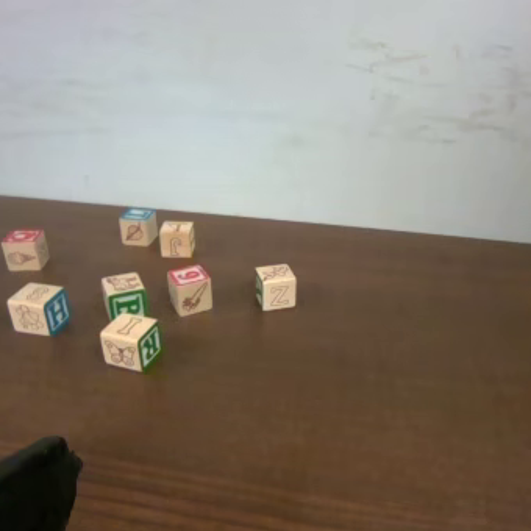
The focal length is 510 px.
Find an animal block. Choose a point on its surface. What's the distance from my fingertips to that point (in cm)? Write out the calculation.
Where the fingertips would meet: at (313, 465), depth ≈ 9.5 cm
Animal block: at (188, 280), depth ≈ 43.2 cm
Forward = object depth - fingertip depth = 43.2 - 9.5 = 33.7 cm
Right of the fingertips ≈ -10.7 cm
Down from the fingertips ≈ -3.4 cm
Total distance = √(forward² + right² + down²) = √(33.7² + (-10.7)² + (-3.4)²) = 35.5 cm
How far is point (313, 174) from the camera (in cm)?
60.1
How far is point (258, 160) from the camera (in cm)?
59.9
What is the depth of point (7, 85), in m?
0.585
